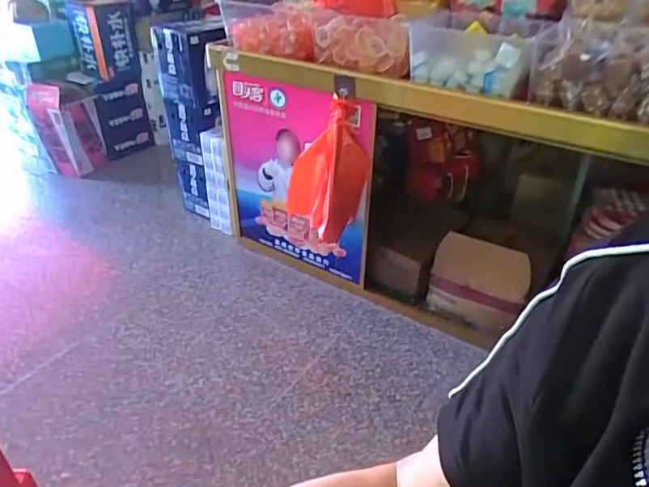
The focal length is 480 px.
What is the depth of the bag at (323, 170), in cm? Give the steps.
Opposite edges: (351, 102), (313, 230)
Physical span: about 38.1 cm
Apparent span = sqrt((351 - 313)^2 + (230 - 102)^2) = 134 px
Depth = focal length * physical span / apparent span = 480 * 38.1 / 134 = 136.5 cm
